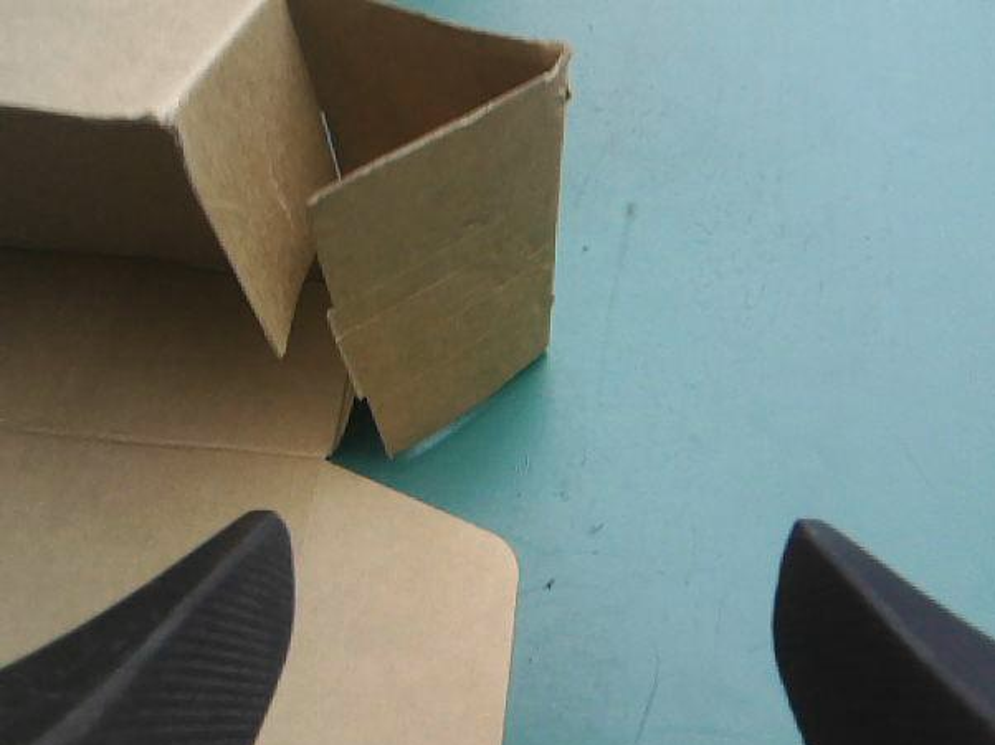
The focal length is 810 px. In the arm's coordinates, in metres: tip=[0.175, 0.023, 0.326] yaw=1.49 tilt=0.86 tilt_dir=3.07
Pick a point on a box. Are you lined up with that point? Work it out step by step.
Box: at (195, 147)
Going straight down, the gripper lands at: (530, 719)
Error right in the image: about -0.103 m
Error up in the image: about 0.141 m
Image right, in the arm's axes = (cos(yaw), sin(yaw)) = (cos(1.49), sin(1.49)) = (0.081, 0.997)
Image up, in the arm's axes = (-sin(yaw), cos(yaw)) = (-0.997, 0.081)
Move = error right * image right + error up * image up = -0.103 * (0.081, 0.997) + 0.141 * (-0.997, 0.081) = (-0.149, -0.091) m
Target = tip + move = (0.175, 0.023) + (-0.149, -0.091) = (0.026, -0.068) m
Length of the move = sqrt((-0.149)^2 + (-0.091)^2) = 0.175 m
Lined up (within 0.02 m)? 0.175 >= 0.02, so no
